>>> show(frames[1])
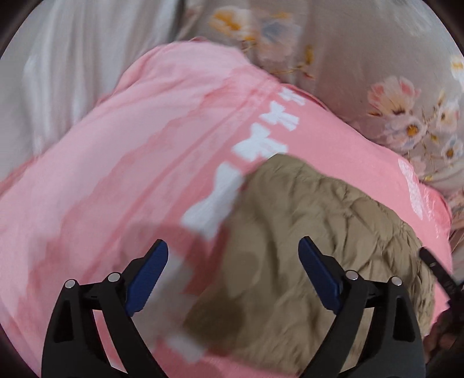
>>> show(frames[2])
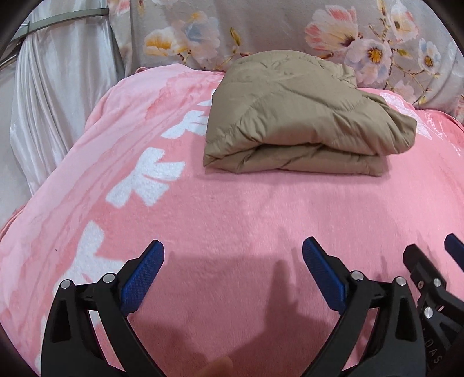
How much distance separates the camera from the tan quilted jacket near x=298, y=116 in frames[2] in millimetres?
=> 144 mm
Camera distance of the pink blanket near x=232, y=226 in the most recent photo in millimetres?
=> 159 mm
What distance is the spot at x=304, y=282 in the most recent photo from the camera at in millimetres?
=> 115 mm
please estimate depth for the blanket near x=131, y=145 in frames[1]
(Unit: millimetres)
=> 254 mm
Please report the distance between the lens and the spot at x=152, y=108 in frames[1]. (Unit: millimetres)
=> 319 mm
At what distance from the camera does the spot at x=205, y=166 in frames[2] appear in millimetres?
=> 203 mm
